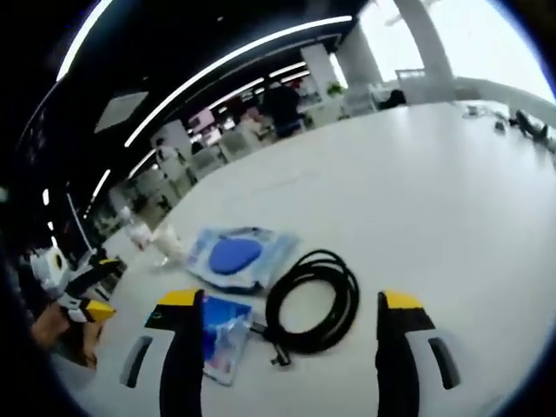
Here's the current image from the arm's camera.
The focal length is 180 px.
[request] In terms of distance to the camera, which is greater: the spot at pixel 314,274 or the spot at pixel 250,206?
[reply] the spot at pixel 250,206
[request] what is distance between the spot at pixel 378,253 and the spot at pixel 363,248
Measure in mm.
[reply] 20 mm
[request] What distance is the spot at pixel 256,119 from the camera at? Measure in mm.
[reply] 2504 mm
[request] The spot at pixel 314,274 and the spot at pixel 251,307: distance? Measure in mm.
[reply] 82 mm
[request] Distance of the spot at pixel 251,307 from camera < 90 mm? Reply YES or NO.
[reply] NO
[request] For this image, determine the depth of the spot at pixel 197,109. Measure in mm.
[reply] 4299 mm
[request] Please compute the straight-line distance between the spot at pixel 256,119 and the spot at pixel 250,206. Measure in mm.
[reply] 2509 mm
